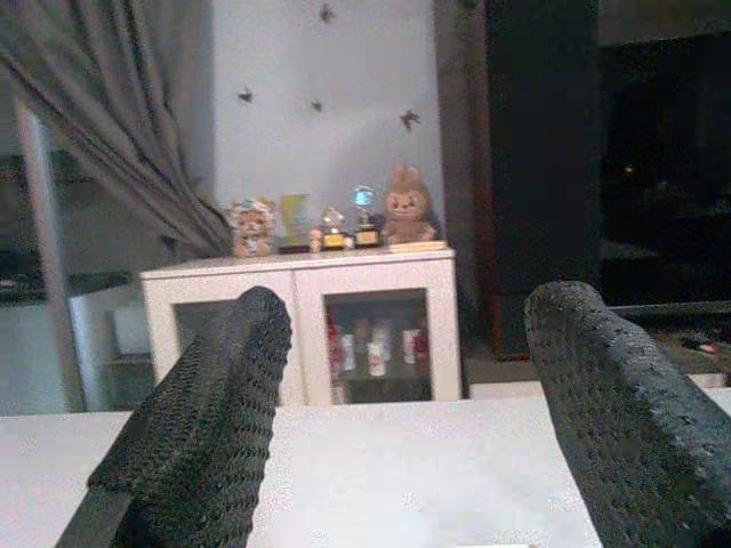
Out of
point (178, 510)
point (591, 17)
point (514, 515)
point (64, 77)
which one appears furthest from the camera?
point (64, 77)

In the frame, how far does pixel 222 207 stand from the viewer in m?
1.361

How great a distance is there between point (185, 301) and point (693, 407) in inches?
41.96

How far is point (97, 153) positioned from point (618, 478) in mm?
1466

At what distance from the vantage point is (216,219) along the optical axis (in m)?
1.305

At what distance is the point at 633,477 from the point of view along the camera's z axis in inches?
2.56

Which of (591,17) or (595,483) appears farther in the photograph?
(591,17)

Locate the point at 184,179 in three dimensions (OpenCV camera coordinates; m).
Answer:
(-0.502, -0.272, 1.265)

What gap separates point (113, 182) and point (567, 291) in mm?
1416

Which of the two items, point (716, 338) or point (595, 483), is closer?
point (595, 483)

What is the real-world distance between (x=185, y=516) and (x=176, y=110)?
4.476ft

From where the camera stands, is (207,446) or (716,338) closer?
(207,446)

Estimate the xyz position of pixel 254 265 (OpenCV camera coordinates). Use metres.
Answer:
(-0.248, -0.028, 1.016)

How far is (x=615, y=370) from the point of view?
0.069 m

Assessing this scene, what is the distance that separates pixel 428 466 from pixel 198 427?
0.481 metres

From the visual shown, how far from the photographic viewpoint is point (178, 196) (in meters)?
1.284

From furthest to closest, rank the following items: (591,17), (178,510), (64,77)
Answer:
(64,77), (591,17), (178,510)

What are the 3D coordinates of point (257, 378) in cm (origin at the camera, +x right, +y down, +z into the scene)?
(-1.9, 1.7, 8.0)

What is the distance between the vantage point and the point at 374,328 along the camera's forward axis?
1.089 metres

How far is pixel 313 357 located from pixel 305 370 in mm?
35

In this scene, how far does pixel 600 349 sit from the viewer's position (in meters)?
0.074

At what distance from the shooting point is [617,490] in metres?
0.069

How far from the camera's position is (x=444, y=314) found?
1.012 metres
